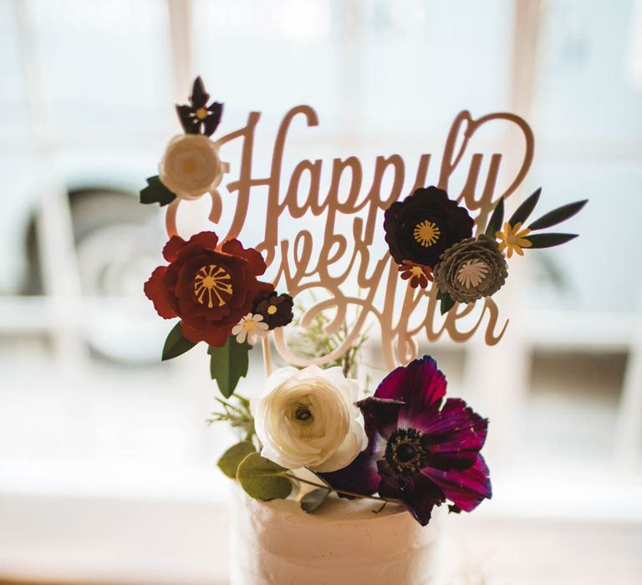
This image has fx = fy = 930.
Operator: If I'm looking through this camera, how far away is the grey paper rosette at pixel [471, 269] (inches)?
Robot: It's 17.1 inches away.
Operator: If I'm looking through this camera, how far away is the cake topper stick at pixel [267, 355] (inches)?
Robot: It's 19.2 inches away.
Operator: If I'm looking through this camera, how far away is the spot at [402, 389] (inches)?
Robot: It's 17.6 inches away.
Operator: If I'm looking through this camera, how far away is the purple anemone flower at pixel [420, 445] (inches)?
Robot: It's 17.6 inches away.
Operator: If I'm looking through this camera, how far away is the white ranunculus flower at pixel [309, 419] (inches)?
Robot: It's 17.2 inches away.
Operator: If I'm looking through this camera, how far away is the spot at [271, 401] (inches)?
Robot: It's 17.1 inches away.
